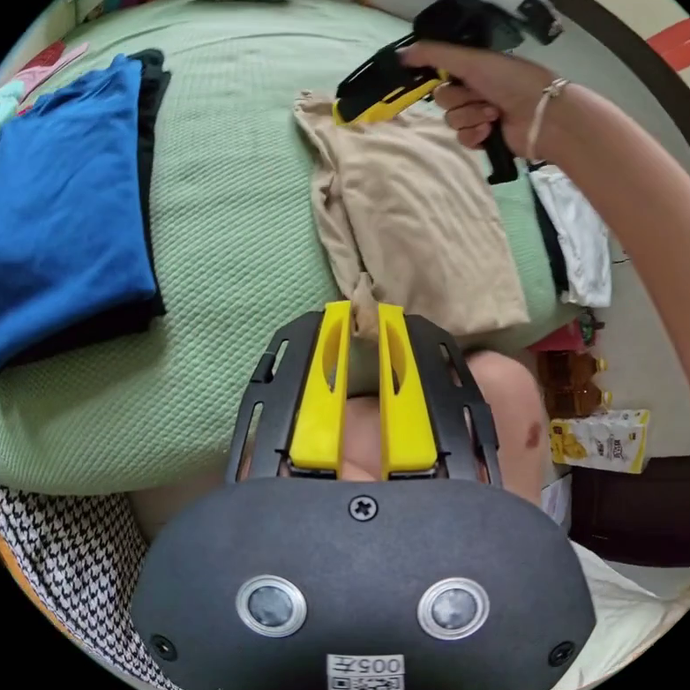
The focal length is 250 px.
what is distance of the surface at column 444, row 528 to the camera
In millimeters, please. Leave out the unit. 45
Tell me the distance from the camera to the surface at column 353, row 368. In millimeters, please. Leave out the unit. 264
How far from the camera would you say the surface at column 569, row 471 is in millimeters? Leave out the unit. 1226
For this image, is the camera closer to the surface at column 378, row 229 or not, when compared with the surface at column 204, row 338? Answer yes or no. No.
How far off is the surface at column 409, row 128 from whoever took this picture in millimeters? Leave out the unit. 320
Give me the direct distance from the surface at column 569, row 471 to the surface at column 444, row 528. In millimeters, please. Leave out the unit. 2212
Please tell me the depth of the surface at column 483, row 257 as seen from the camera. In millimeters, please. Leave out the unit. 321
